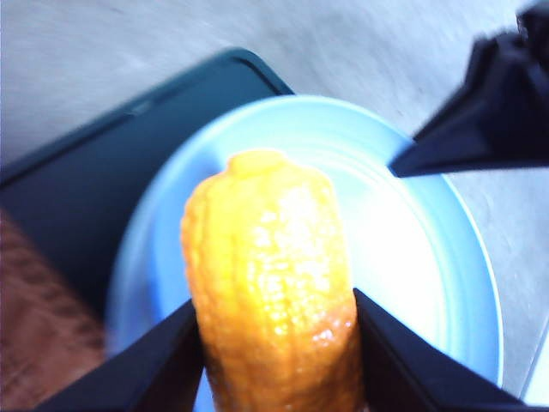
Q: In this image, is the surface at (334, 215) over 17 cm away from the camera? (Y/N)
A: N
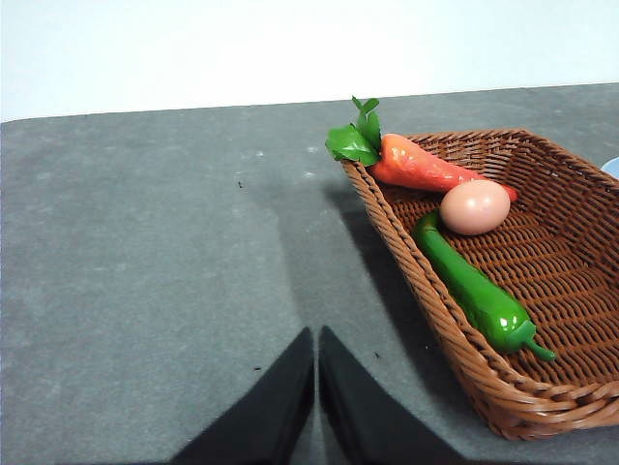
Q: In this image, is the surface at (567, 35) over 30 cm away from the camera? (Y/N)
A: Y
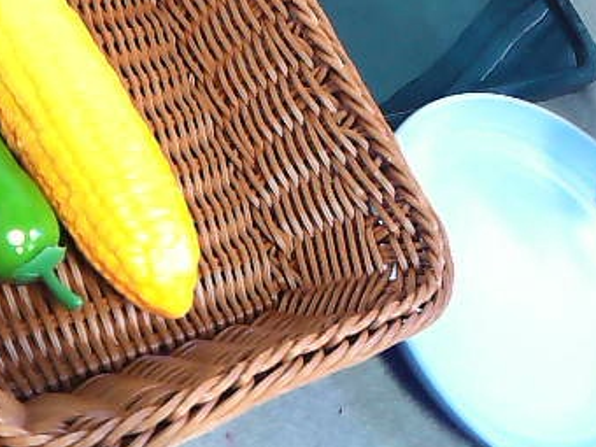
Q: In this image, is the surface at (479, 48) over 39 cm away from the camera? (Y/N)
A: Y
